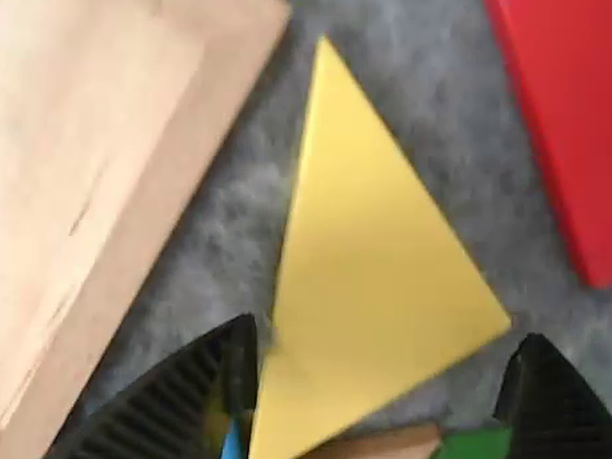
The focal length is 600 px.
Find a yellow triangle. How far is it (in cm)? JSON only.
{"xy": [374, 256], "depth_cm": 11.5}
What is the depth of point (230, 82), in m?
0.104
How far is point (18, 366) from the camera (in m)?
0.132
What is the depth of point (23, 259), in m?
0.124
